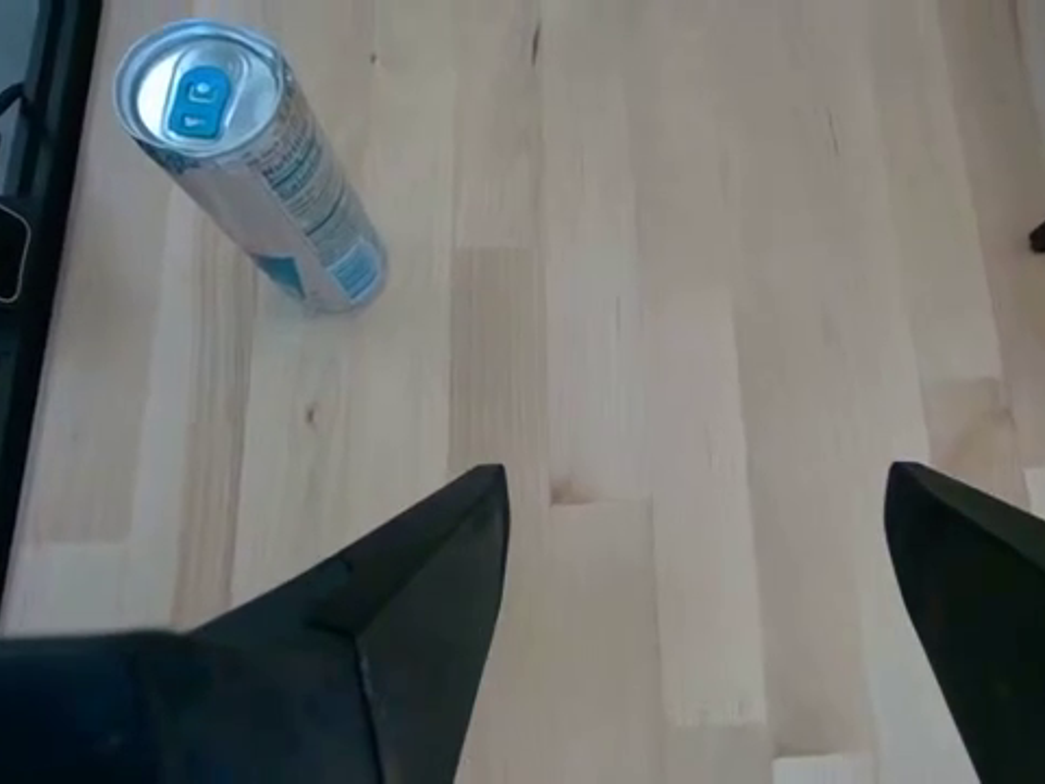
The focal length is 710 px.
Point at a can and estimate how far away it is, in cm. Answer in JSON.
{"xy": [214, 112], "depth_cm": 22.2}
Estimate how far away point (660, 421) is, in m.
0.344
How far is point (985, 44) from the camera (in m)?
0.418
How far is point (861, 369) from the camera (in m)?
0.359
